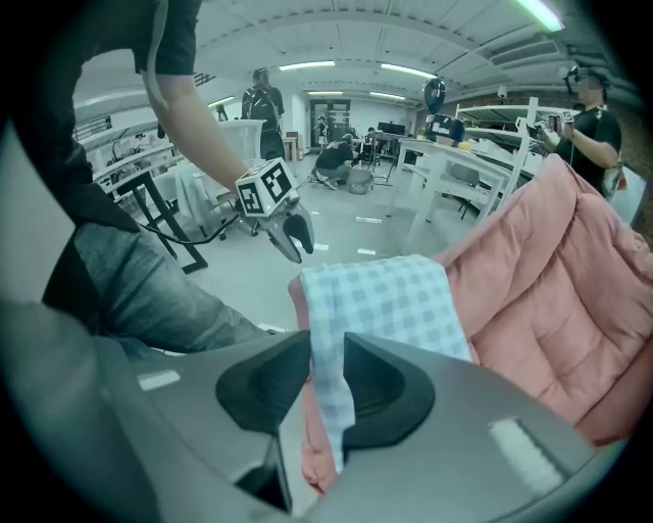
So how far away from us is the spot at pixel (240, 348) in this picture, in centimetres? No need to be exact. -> 7 centimetres
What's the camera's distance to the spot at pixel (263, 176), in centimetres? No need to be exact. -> 21 centimetres
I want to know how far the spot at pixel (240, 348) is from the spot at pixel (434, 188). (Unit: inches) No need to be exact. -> 41 inches
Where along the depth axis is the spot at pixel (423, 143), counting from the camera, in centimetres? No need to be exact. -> 70 centimetres
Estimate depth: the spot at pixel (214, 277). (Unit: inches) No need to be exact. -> 35 inches
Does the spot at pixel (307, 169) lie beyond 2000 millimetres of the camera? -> Yes
